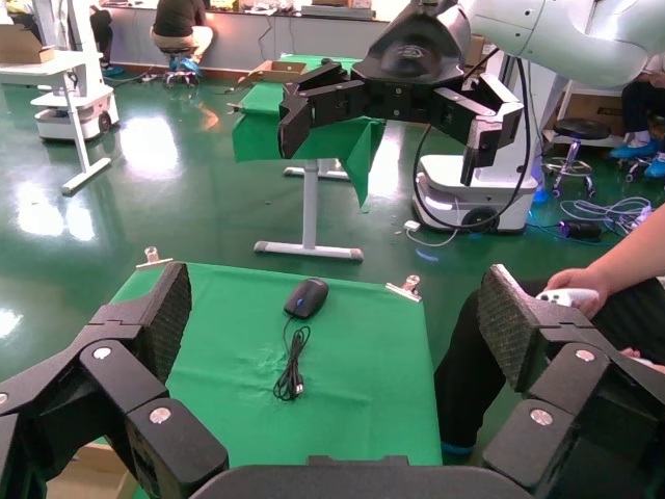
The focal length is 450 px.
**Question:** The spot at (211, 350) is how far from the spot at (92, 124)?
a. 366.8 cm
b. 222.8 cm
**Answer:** a

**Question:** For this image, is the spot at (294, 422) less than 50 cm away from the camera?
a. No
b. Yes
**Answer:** a

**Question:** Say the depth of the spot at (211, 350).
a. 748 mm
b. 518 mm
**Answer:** a

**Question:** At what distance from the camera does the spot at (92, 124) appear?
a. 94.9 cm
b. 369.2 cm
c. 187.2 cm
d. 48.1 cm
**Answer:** b

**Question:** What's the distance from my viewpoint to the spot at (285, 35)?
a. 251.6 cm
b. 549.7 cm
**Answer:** b

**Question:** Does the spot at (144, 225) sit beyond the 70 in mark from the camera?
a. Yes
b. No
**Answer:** a

